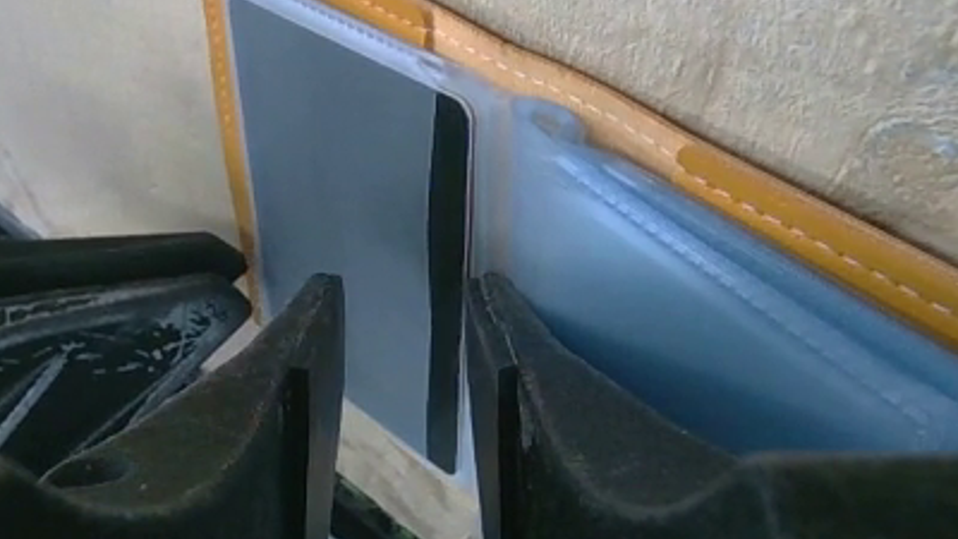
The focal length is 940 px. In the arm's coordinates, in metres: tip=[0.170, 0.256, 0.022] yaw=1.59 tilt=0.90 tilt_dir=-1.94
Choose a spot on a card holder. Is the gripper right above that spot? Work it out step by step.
Card holder: pixel (762, 315)
Where the gripper would land: (442, 274)
Offset right in the picture ~ 0.052 m
Offset up in the picture ~ 0.025 m, after correcting for the viewing angle (in raw pixels, the point is below the landing spot)
Picture right, in the arm's axes = (cos(yaw), sin(yaw)) = (cos(1.59), sin(1.59)) = (-0.019, 1.000)
Picture up, in the arm's axes = (-sin(yaw), cos(yaw)) = (-1.000, -0.019)
Move = offset right * picture right + offset up * picture up = 0.052 * (-0.019, 1.000) + 0.025 * (-1.000, -0.019) = (-0.026, 0.052) m
New position = tip + move = (0.170, 0.256) + (-0.026, 0.052) = (0.144, 0.308) m
Distance to move = sqrt((-0.026)**2 + 0.052**2) = 0.058 m
Lined up (within 0.02 m)? 0.058 >= 0.02, so no
